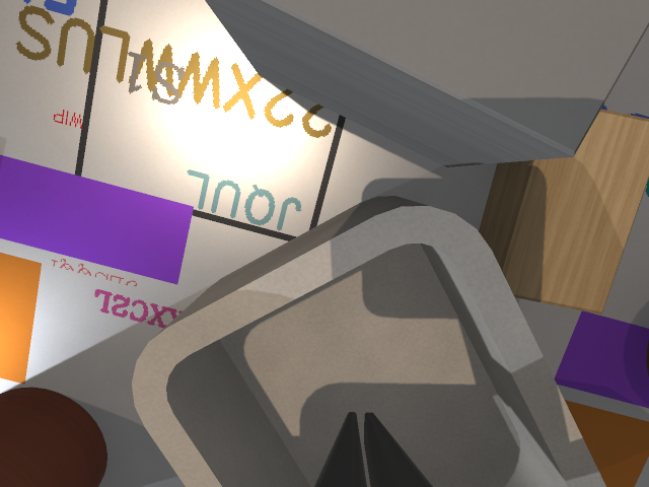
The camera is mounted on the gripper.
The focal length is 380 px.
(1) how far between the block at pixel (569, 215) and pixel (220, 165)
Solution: approx 9.1cm
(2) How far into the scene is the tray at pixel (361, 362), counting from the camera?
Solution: Somewhere near 11.6cm.
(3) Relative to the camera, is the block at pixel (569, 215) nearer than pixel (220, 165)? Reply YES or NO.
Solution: YES
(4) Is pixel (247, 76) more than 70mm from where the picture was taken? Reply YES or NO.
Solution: YES
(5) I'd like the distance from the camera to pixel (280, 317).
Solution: Its depth is about 11.4cm.
